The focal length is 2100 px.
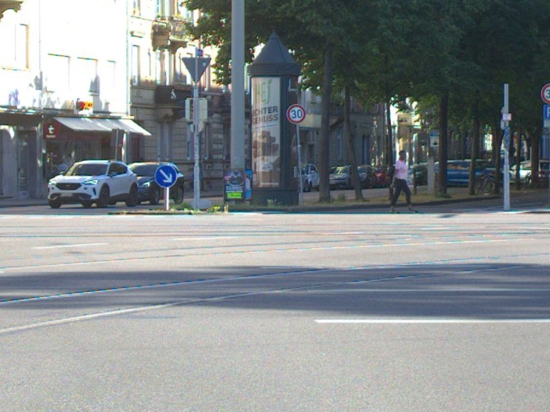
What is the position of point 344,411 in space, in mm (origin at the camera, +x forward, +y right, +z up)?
(11523, 383, -1118)

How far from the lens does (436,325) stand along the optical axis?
1681 centimetres

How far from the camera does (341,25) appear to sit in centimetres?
6770

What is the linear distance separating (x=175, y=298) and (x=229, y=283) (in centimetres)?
220

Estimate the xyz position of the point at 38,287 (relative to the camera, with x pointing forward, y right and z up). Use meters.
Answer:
(20.39, -2.30, -0.79)

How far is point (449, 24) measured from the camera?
6913cm

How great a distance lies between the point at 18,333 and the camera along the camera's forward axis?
51.8 ft

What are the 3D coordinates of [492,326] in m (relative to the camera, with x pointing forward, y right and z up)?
(16.90, 1.75, -0.96)

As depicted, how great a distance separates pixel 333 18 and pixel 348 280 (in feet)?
152

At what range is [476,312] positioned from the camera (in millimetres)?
17973

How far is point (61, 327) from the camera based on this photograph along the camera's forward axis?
16302 millimetres

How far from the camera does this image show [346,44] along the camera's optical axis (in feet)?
231

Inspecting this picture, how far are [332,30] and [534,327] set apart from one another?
53.8m

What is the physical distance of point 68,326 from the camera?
53.3 ft

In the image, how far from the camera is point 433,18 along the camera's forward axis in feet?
226
